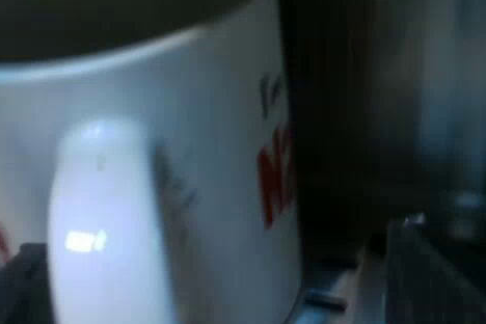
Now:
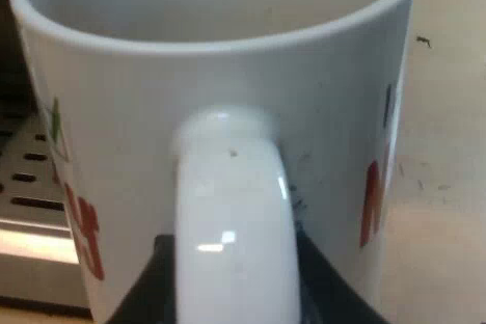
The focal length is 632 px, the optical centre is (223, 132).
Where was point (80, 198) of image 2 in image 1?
moved
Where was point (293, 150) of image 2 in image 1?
moved
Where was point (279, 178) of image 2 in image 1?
moved
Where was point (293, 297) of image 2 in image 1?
moved
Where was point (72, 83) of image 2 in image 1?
moved
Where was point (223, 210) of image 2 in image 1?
moved
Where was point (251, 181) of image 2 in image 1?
moved
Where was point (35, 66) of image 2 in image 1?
moved
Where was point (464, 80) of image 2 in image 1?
out of view
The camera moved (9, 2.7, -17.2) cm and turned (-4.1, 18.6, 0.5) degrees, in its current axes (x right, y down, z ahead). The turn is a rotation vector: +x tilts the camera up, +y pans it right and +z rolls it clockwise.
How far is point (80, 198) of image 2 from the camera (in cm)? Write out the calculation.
Match in image 1: it moved, so can't triangulate
Estimated depth ≈ 13.9 cm
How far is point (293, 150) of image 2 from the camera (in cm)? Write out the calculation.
Match in image 1: it moved, so can't triangulate
Estimated depth ≈ 12.4 cm
